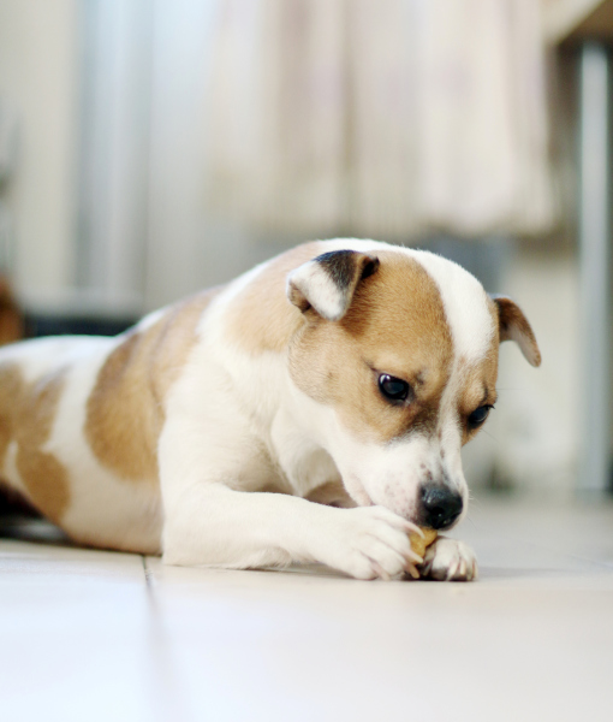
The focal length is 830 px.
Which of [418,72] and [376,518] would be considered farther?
[418,72]

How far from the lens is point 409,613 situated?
0.91m

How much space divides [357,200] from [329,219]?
0.47 ft

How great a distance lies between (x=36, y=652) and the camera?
73cm

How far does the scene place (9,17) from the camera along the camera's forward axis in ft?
12.9

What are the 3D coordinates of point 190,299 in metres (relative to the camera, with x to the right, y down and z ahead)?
(-0.24, -0.13, 1.70)

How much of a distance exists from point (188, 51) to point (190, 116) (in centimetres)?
28

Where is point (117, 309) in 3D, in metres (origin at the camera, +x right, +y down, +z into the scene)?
(-0.76, -0.20, 3.34)

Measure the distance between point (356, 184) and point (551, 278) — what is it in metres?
0.95

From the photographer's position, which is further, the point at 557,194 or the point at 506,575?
the point at 557,194

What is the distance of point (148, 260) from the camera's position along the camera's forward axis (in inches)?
151

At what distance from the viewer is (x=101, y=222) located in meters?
3.90

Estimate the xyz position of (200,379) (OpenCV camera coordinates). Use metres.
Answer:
(-0.19, 0.03, 1.46)

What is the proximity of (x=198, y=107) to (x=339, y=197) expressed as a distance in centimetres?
85

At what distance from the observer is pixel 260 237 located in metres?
3.61

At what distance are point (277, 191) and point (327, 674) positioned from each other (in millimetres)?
2840

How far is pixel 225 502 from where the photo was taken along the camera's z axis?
4.27ft

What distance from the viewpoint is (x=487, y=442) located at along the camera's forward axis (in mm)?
3738

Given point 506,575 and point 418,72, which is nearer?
point 506,575

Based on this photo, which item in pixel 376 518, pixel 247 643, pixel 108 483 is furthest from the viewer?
pixel 108 483

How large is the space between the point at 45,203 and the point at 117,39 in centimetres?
83

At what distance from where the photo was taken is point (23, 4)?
12.8 ft

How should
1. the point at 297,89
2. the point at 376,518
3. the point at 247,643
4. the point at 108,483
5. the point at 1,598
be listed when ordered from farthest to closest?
1. the point at 297,89
2. the point at 108,483
3. the point at 376,518
4. the point at 1,598
5. the point at 247,643
